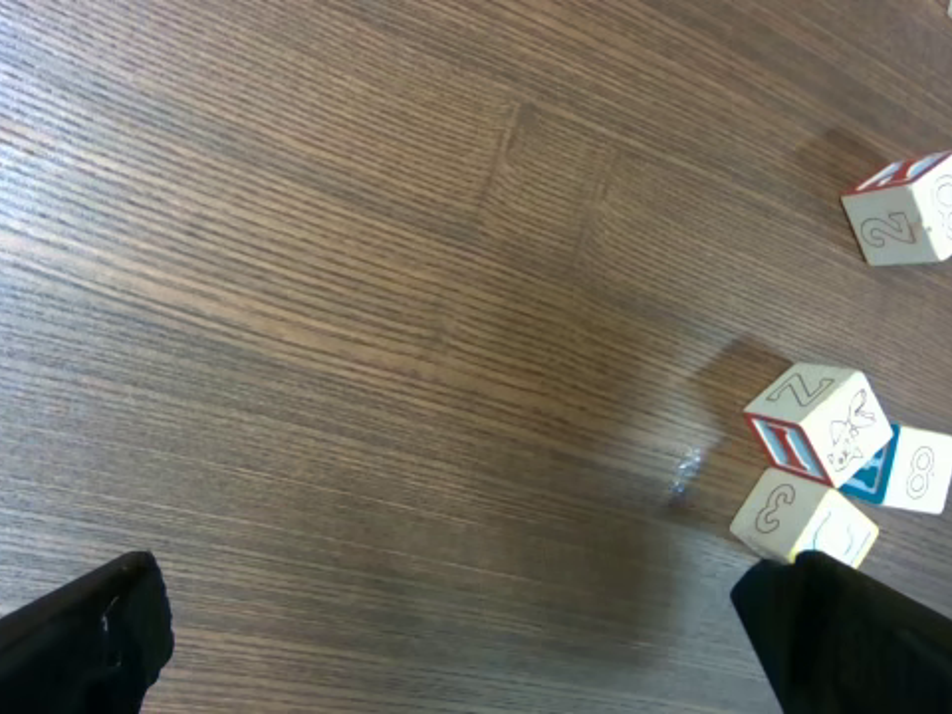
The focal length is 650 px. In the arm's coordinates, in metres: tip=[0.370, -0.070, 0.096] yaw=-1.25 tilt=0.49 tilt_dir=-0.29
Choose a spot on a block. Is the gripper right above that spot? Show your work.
Block: pixel (917, 209)
Going straight down, the gripper lands at: (375, 447)
Offset right in the image ~ 0.180 m
Offset up in the image ~ 0.078 m
Image right, in the arm's axes = (cos(yaw), sin(yaw)) = (cos(-1.25), sin(-1.25)) = (0.315, -0.949)
Image up, in the arm's axes = (-sin(yaw), cos(yaw)) = (0.949, 0.315)
Move = offset right * image right + offset up * image up = 0.180 * (0.315, -0.949) + 0.078 * (0.949, 0.315) = (0.131, -0.146) m
Target = tip + move = (0.370, -0.070) + (0.131, -0.146) = (0.501, -0.216) m
Length of the move = sqrt(0.131**2 + (-0.146)**2) = 0.196 m
Lined up (within 0.02 m)? 0.196 >= 0.02, so no
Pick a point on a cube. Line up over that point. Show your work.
Cube: pixel (798, 516)
Going straight down, the gripper lands at: (375, 447)
Offset right in the image ~ 0.142 m
Offset up in the image ~ -0.027 m
Image right, in the arm's axes = (cos(yaw), sin(yaw)) = (cos(-1.25), sin(-1.25)) = (0.315, -0.949)
Image up, in the arm's axes = (-sin(yaw), cos(yaw)) = (0.949, 0.315)
Move = offset right * image right + offset up * image up = 0.142 * (0.315, -0.949) + (-0.027) * (0.949, 0.315) = (0.019, -0.143) m
Target = tip + move = (0.370, -0.070) + (0.019, -0.143) = (0.389, -0.213) m
Length of the move = sqrt(0.019**2 + (-0.143)**2) = 0.144 m
Lined up before moving (within 0.02 m)? 0.144 >= 0.02, so no
